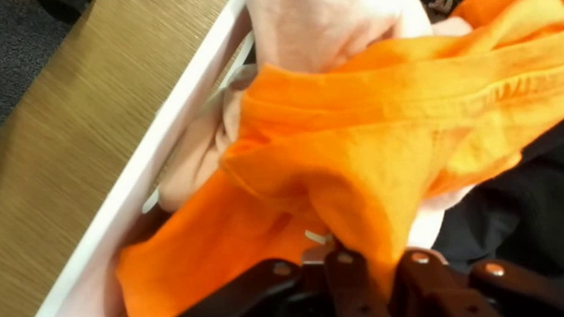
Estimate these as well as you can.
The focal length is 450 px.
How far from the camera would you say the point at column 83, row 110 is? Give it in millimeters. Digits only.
317
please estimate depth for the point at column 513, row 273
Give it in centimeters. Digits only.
11.8
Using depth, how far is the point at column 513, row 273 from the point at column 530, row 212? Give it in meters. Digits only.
0.162
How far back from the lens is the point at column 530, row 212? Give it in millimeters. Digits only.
258
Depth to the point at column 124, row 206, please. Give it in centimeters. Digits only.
16.3
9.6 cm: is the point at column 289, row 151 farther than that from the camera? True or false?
True
